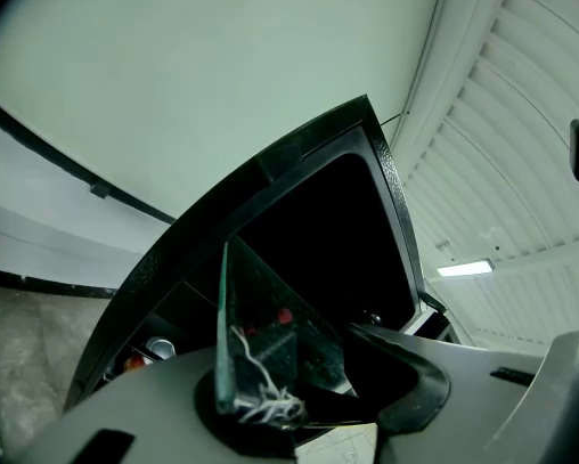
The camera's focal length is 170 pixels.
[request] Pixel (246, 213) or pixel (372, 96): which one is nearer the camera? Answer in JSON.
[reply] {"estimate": "pixel (246, 213)"}
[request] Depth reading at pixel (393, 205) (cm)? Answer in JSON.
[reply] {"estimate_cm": 16.2}
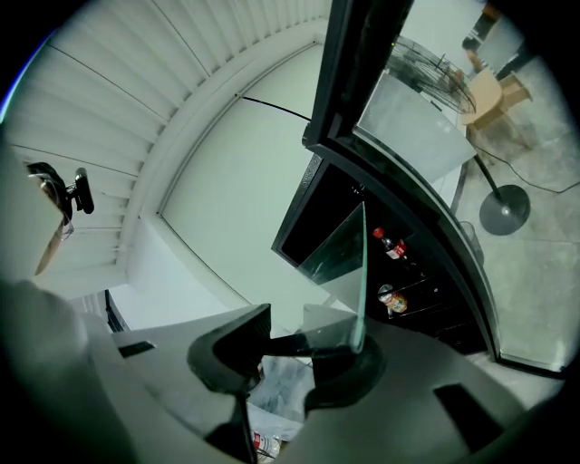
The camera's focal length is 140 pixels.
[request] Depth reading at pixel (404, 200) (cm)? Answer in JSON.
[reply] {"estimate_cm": 12.2}
